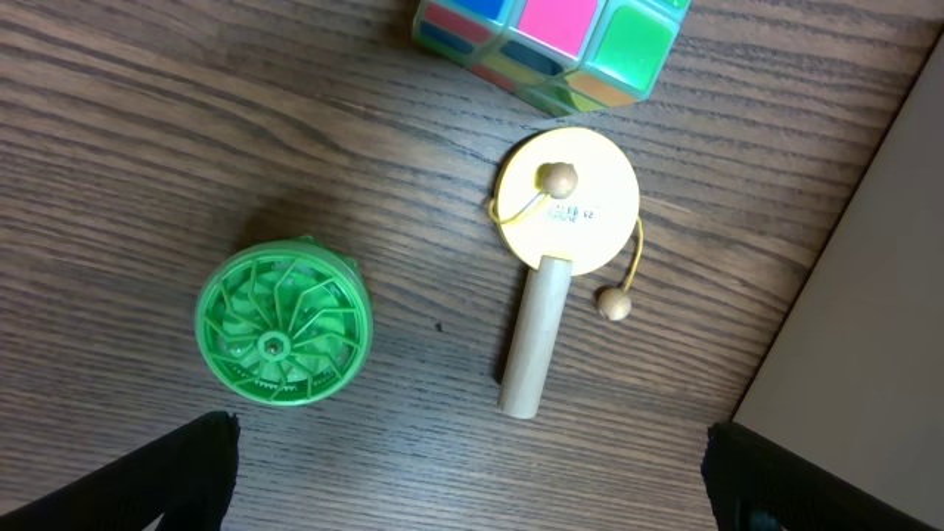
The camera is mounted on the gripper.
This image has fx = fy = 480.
Q: Could you estimate how far the pastel puzzle cube is from the camera, in inches? Round it.
A: Its depth is about 4 in.
Q: How far in the gripper's pointing direction does the green ribbed toy lie beyond the fingertips, in inches? Round it.
A: About 2 in along the axis.
Q: left or right of the gripper, the pastel puzzle cube?
A: Right.
Q: Please say if the green ribbed toy is on the left or right of the tool.
A: Confirmed: left.
